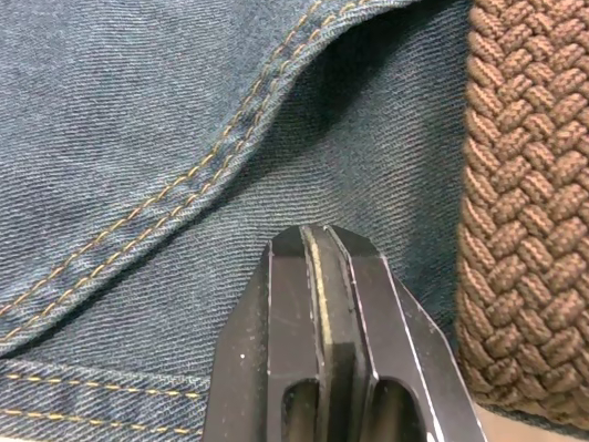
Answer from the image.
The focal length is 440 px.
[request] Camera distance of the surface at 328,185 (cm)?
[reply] 10.1 centimeters or so.
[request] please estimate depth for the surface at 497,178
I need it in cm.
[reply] Somewhere near 7.0 centimeters.
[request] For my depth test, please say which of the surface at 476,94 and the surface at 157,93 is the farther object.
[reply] The more distant is the surface at 157,93.
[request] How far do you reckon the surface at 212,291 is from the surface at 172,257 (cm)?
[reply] Estimated: 1.2 centimeters.
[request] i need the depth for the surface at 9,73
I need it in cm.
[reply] Maybe 11.3 centimeters.
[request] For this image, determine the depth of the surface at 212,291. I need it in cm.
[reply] Its depth is about 9.3 centimeters.
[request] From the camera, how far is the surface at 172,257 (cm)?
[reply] That's 9.6 centimeters.
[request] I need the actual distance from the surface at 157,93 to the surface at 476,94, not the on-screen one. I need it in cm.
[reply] Somewhere around 7.5 centimeters.
